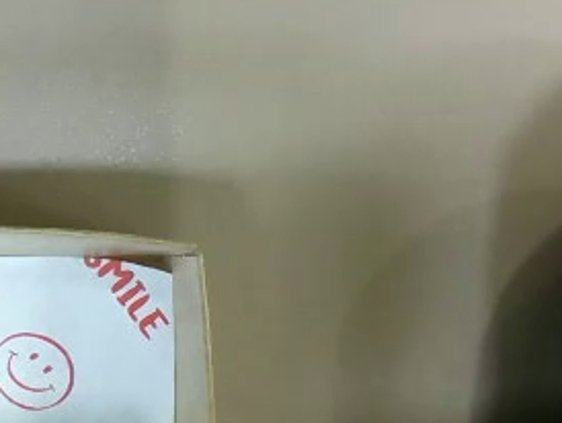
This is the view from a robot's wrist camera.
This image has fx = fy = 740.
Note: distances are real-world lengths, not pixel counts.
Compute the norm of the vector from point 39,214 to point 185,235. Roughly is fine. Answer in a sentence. Point 185,235 lies at a distance from point 39,214 of about 3 cm.
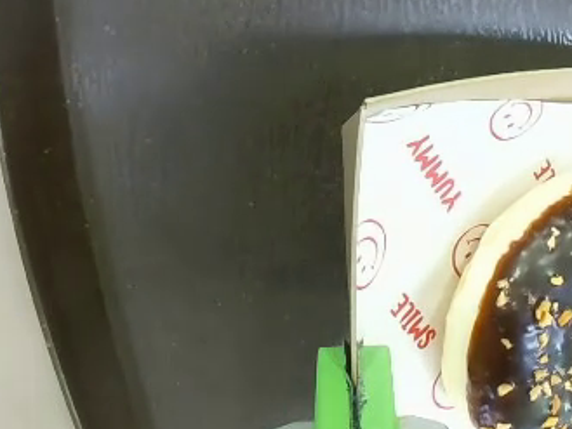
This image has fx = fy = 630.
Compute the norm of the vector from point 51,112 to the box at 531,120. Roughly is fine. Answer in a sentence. The box at 531,120 lies at a distance from point 51,112 of about 16 cm.
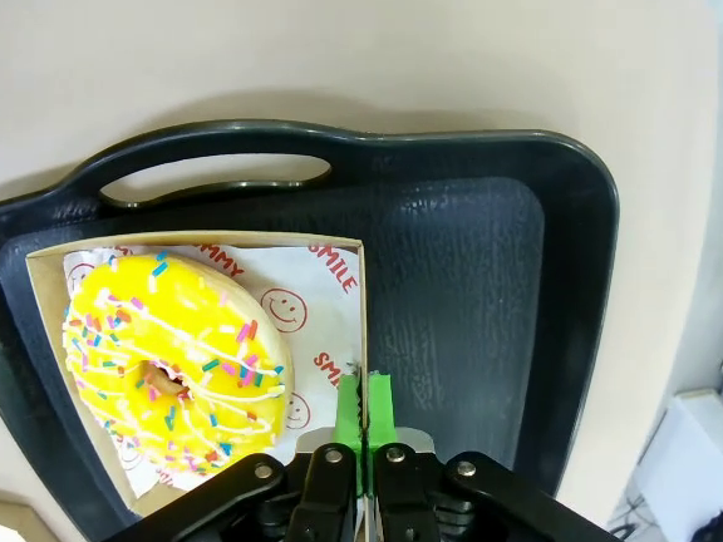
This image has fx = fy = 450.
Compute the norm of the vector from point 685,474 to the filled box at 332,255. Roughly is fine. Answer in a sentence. The filled box at 332,255 lies at a distance from point 685,474 of about 185 cm.
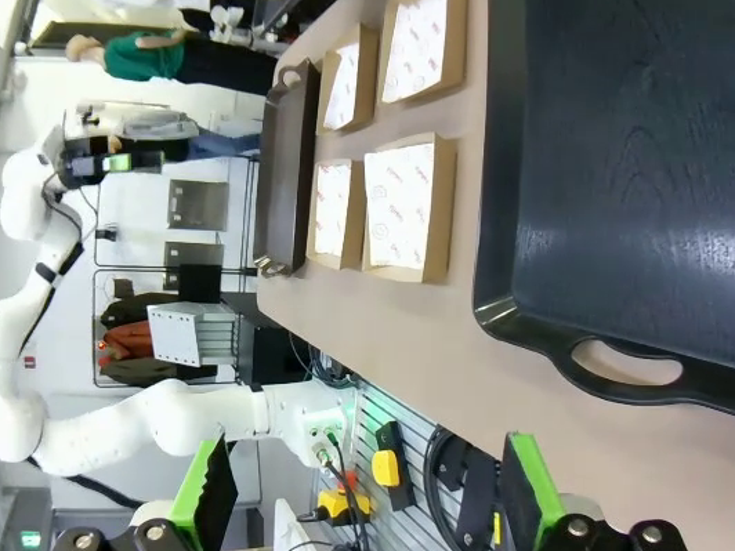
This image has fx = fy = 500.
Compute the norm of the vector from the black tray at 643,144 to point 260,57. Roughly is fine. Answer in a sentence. Point 260,57 lies at a distance from the black tray at 643,144 of about 283 cm.
